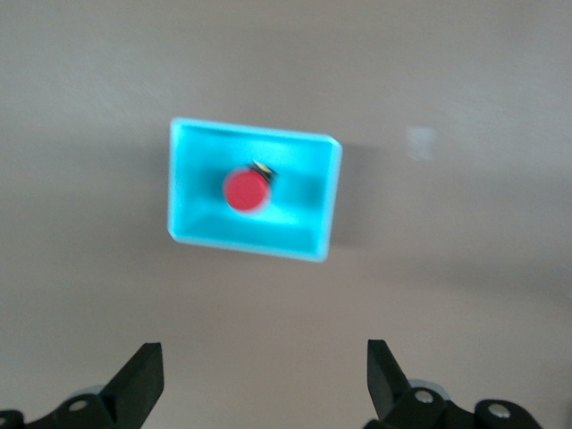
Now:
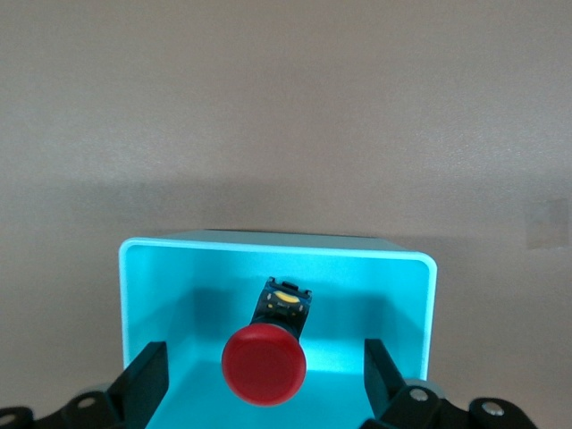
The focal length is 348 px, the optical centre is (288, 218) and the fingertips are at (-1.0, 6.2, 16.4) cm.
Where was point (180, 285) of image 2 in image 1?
[200, 161]
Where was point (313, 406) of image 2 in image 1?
[275, 235]
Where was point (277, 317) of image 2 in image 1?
[256, 170]
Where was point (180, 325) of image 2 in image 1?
[198, 186]
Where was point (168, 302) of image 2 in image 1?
[193, 168]
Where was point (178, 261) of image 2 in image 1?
[200, 145]
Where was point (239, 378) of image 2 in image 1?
[233, 196]
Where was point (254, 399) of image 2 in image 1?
[239, 208]
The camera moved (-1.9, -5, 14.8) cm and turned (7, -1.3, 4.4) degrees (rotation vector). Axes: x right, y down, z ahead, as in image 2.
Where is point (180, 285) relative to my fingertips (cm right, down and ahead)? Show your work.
Same point in image 1: (200, 161)
Lens distortion: small
With the camera's turn undone = (200, 161) rotated by (-7, 1.3, -4.4) degrees = (207, 211)
Shift in y = 211 − 285 = -74 px
Pixels from centre = 211 − 218 = -7 px
Depth = (focal length × move down − pixels from centre × move ahead) ÷ shift = (348 × (-5) − (-7) × 14.8) ÷ (-74) = (-1740 − (-103.6)) ÷ (-74) = -1636.4 ÷ (-74) = 22.1 cm
Right of the camera = (x − centre x) × depth ÷ focal length = (180 − 288) × 22.1 ÷ 348 = -6.9 cm
Down from the camera = (y − centre y) × depth ÷ focal length = (285 − 218) × 22.1 ÷ 348 = 4.3 cm
From the fingertips = (right, down, depth) − fingertips = (-6.9, 4.3, 22.1) − (-1.0, 6.2, 16.4) = (-5.9, -1.9, 5.7) cm
If I closed now, would that point be between the fingertips? no
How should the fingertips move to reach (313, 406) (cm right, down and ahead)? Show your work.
Same point in image 1: (275, 235)
Lens distortion: small
With the camera's turn undone = (275, 235) rotated by (-7, 1.3, -4.4) degrees = (286, 279)
Shift in y = 279 − 406 = -127 px
Pixels from centre = 279 − 218 = 61 px
Depth = (focal length × move down − pixels from centre × move ahead) ÷ shift = (348 × (-5) − 61 × 14.8) ÷ (-127) = (-1740 − 902.8) ÷ (-127) = -2642.8 ÷ (-127) = 20.8 cm
Right of the camera = (x − centre x) × depth ÷ focal length = (313 − 288) × 20.8 ÷ 348 = 1.5 cm
Down from the camera = (y − centre y) × depth ÷ focal length = (406 − 218) × 20.8 ÷ 348 = 11.2 cm
From the fingertips = (right, down, depth) − fingertips = (1.5, 11.2, 20.8) − (-1.0, 6.2, 16.4) = (2.5, 5.0, 4.4) cm
If I closed now, would that point be between the fingertips? no
